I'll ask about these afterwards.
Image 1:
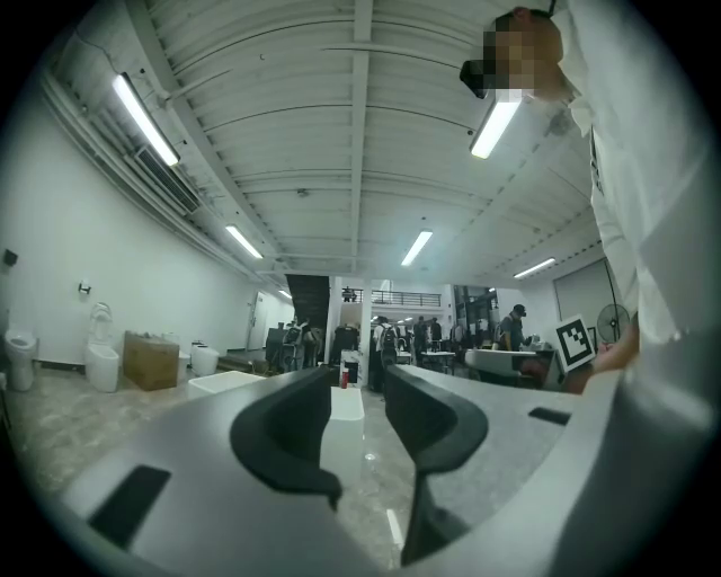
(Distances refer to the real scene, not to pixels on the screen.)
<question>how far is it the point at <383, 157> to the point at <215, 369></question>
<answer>Looks like 4.80 meters.</answer>
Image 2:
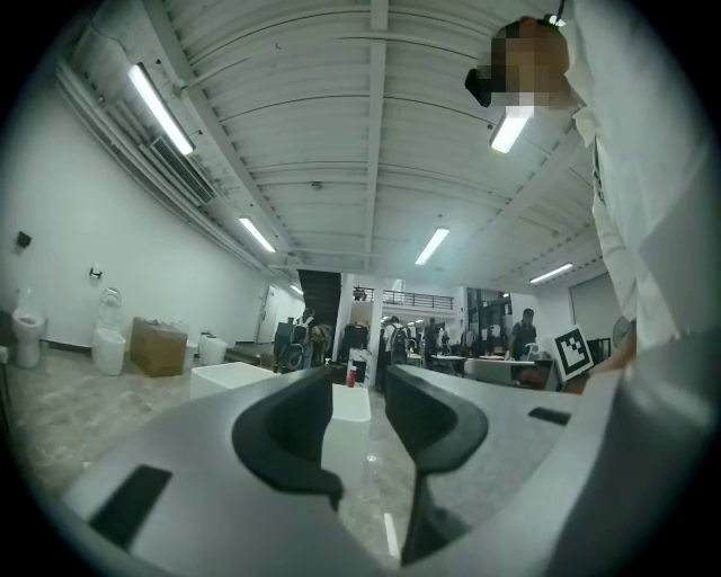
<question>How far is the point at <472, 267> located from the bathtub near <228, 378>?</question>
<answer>It's about 4.87 meters.</answer>
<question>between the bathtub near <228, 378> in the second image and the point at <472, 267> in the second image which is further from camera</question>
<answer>The point at <472, 267> in the second image.</answer>
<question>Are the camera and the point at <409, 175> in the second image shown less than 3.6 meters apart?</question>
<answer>yes</answer>
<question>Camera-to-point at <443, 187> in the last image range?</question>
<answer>1.85 meters, roughly.</answer>
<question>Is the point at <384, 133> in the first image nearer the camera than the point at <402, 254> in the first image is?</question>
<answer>yes</answer>
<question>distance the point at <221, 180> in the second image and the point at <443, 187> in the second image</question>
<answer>~3.14 meters</answer>
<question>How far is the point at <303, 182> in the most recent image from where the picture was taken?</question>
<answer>It's 2.03 meters away.</answer>
